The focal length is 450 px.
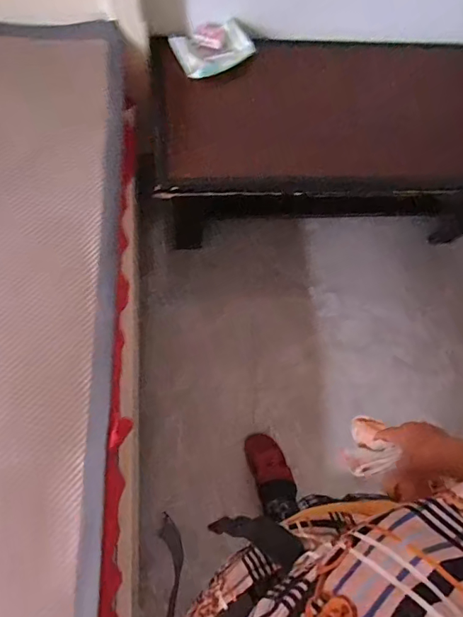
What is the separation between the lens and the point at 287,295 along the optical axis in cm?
145.5

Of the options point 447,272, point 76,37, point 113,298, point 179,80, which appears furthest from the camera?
point 447,272

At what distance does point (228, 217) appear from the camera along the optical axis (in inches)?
56.42

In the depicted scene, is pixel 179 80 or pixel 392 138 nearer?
pixel 179 80

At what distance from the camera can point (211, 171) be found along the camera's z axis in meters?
1.368

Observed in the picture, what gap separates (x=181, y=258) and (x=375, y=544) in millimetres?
1203

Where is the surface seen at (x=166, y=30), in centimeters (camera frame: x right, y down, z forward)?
(-15.9, -67.4, 108.7)

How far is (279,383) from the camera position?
1406 mm

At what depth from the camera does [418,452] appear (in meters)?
0.551

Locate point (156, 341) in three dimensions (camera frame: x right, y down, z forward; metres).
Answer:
(-0.219, 0.096, 1.303)

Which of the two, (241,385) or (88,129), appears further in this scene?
(241,385)

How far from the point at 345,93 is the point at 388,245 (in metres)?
0.541

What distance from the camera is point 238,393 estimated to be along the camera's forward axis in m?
1.379

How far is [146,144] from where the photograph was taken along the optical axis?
1.180m

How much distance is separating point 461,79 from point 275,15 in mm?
602

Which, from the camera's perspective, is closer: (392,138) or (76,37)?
(76,37)

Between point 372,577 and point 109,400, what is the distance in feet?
2.301

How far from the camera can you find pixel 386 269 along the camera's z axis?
1.637 m

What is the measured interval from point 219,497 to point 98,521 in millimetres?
522

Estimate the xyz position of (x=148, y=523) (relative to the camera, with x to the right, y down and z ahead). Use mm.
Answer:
(-214, 552, 1151)

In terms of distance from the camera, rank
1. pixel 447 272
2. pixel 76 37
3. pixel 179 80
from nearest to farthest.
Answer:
pixel 76 37, pixel 179 80, pixel 447 272

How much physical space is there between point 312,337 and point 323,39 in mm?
907

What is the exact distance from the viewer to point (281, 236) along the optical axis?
1477mm
